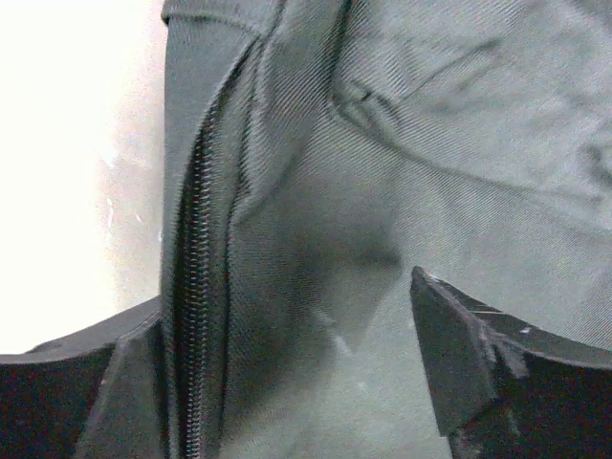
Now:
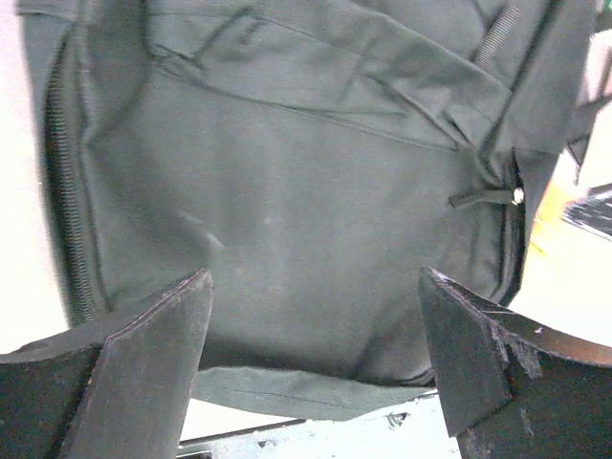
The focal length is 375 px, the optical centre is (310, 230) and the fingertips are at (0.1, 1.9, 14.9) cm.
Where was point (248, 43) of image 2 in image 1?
[468, 89]
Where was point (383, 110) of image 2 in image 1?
[586, 194]
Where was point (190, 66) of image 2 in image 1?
[385, 114]
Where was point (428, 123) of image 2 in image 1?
out of view
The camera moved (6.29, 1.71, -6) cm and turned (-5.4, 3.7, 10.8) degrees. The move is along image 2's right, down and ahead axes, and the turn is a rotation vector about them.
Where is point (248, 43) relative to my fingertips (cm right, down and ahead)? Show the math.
Match in image 1: (468, 89)
Lens distortion: small
Without the rotation = (468, 89) rotated by (5.4, -3.7, -10.8) degrees = (414, 25)
Shift in x = 414 - 248 = 166 px
Pixels from centre = 414 - 310 = 104 px
Depth = (focal length * move right - pixels from centre * move ahead) / shift = (375 * 6.29 - 104 * (-6)) / 166 = (2358.75 - (-624)) / 166 = 2982.75 / 166 = 18.0 cm
Right of the camera = (x - centre x) * depth / focal length = (248 - 310) * 18.0 / 375 = -3.0 cm
Down from the camera = (y - centre y) * depth / focal length = (43 - 230) * 18.0 / 375 = -9.0 cm
From the fingertips = (right, down, depth) - fingertips = (-3.0, -9.0, 18.0) - (0.1, 1.9, 14.9) = (-3.1, -10.9, 3.1) cm
Would the fingertips close on that exact spot? no
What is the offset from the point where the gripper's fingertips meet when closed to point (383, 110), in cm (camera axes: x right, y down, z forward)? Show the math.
Match in image 1: (586, 194)
Lens distortion: small
Without the rotation = (586, 194) rotated by (5.4, -3.7, -10.8) degrees = (541, 112)
Shift in x = 541 - 383 = 158 px
Pixels from centre = 541 - 310 = 231 px
Depth = (focal length * move right - pixels from centre * move ahead) / shift = (375 * 6.29 - 231 * (-6)) / 158 = (2358.75 - (-1386)) / 158 = 3744.75 / 158 = 23.7 cm
Right of the camera = (x - centre x) * depth / focal length = (383 - 310) * 23.7 / 375 = 4.6 cm
Down from the camera = (y - centre y) * depth / focal length = (110 - 230) * 23.7 / 375 = -7.6 cm
From the fingertips = (right, down, depth) - fingertips = (4.6, -7.6, 23.7) - (0.1, 1.9, 14.9) = (4.5, -9.5, 8.8) cm
Would the fingertips close on that exact spot? no
